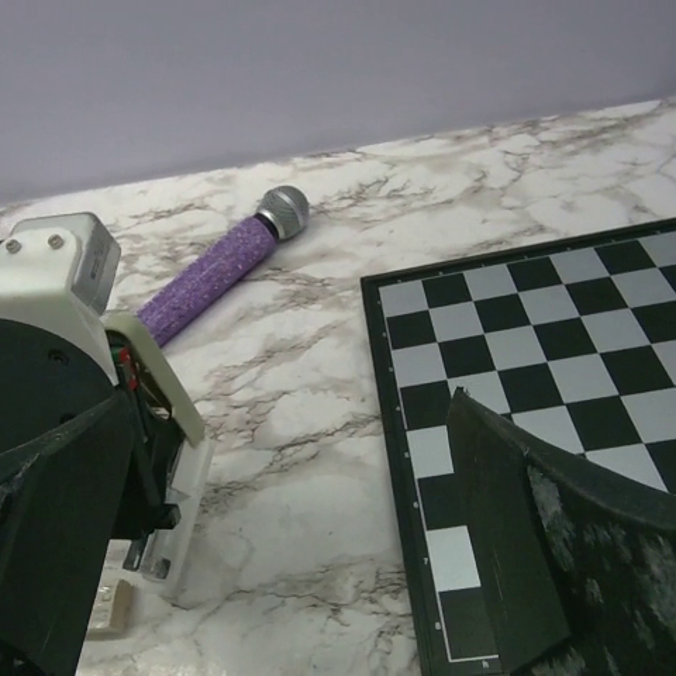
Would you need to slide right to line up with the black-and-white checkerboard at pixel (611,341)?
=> yes
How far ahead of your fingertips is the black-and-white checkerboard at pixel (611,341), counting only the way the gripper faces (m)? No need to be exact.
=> Approximately 0.17 m.
